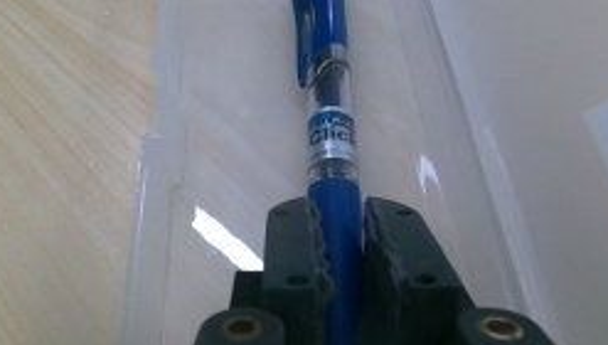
What's the additional depth of the spot at column 222, row 134 compared with the spot at column 304, row 284 (metres)? Just the number.
0.074
What's the additional depth of the spot at column 446, row 16 compared with the spot at column 48, row 274 (metres)? Just the number.
0.051
What's the additional depth of the spot at column 210, row 57 compared with the spot at column 466, row 336 (metres)? Just the number.
0.097
What depth would a depth sensor at the camera report for the spot at column 166, row 250 (metres)? Just the number.
0.124
How far apart, point to point, are the spot at column 304, row 284 and the spot at column 166, row 250 (metres)? Just the number.
0.062
Please give distance of the spot at column 48, row 274 from the spot at column 210, row 57. In metres, please. Just the number.
0.078
Calculate the distance from the spot at column 446, row 16 to the spot at column 222, row 134. In metres, please. Just the number.
0.081
